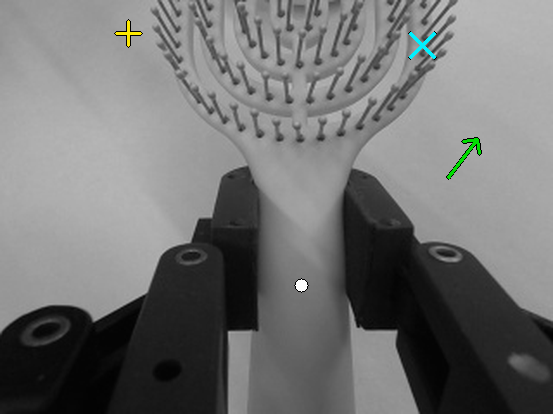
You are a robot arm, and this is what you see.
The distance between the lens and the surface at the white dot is 0.09 m.
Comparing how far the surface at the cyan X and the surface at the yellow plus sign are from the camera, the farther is the surface at the yellow plus sign.
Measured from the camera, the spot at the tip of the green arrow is 0.19 m away.
